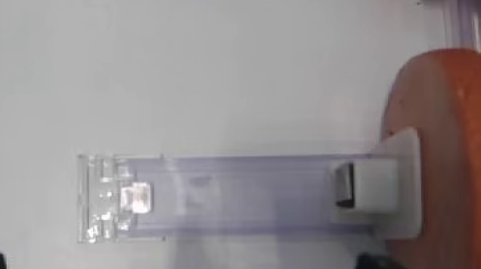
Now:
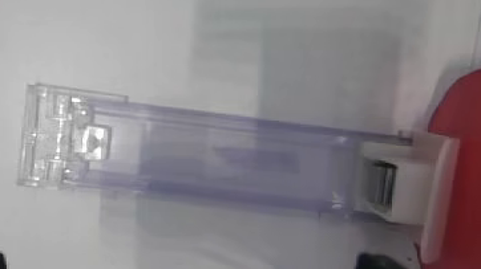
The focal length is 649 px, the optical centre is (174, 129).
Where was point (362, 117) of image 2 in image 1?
out of view
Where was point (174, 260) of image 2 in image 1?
[216, 34]
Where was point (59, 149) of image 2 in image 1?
out of view
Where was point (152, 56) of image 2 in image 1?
out of view
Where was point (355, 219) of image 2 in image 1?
out of view
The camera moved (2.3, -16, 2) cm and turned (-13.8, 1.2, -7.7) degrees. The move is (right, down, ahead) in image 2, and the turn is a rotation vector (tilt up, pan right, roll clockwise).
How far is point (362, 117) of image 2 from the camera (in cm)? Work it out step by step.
In image 1: out of view, so can't triangulate
Depth by eye ≈ 24.7 cm
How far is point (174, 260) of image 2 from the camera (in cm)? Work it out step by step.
In image 1: (216, 34)
Lens distortion: small
Without the rotation = (216, 34) rotated by (13.8, -1.2, 7.7) degrees = (229, -128)
Disparity in y = -128 - 260 = -388 px
Pixels from centre = -128 - 129 = -257 px
Depth = (focal length × move down - pixels from centre × move ahead) / disparity = (649 × (-16) - (-257) × 2) / (-388) = (-10384 - (-514)) / (-388) = -9870 / (-388) = 25.4 cm
